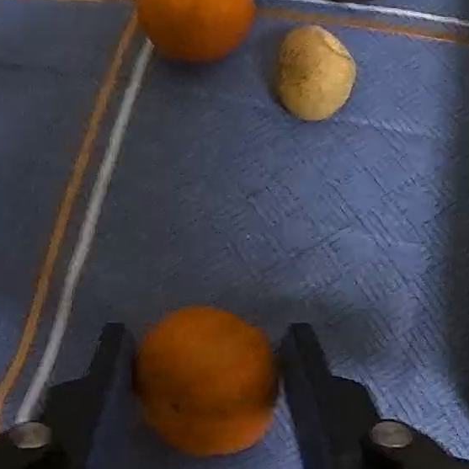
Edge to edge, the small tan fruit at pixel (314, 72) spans 2.3 centimeters.
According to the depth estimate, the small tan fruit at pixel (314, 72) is 13.6 centimeters from the camera.
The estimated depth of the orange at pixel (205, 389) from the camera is 10.6 centimeters.
